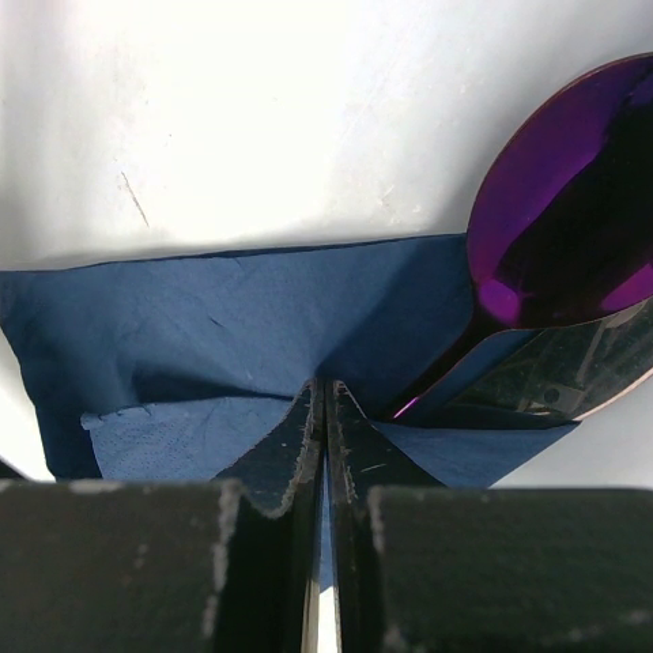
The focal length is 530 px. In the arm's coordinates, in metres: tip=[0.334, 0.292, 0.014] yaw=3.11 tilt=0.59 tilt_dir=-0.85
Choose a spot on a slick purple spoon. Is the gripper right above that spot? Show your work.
Slick purple spoon: pixel (610, 178)
Spot straight below the gripper: (327, 387)
Gap right in the image ≈ 0.060 m
Gap up in the image ≈ 0.062 m
Image right, in the arm's axes = (cos(yaw), sin(yaw)) = (cos(3.11), sin(3.11)) = (-1.000, 0.032)
Image up, in the arm's axes = (-sin(yaw), cos(yaw)) = (-0.032, -1.000)
Move = gap right * image right + gap up * image up = 0.060 * (-1.000, 0.032) + 0.062 * (-0.032, -1.000) = (-0.062, -0.060) m
Goal = tip + move = (0.334, 0.292) + (-0.062, -0.060) = (0.272, 0.232) m
Length of the move = sqrt((-0.062)^2 + (-0.060)^2) = 0.086 m
Lined up (within 0.02 m)? 0.086 >= 0.02, so no
